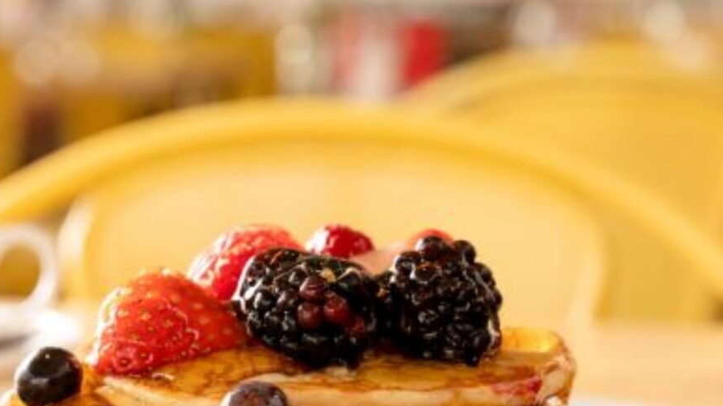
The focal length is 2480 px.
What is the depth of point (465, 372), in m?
0.539
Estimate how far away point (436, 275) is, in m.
0.525
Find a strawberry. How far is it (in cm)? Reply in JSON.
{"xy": [159, 325], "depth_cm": 53.9}
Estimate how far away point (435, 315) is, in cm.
52.6
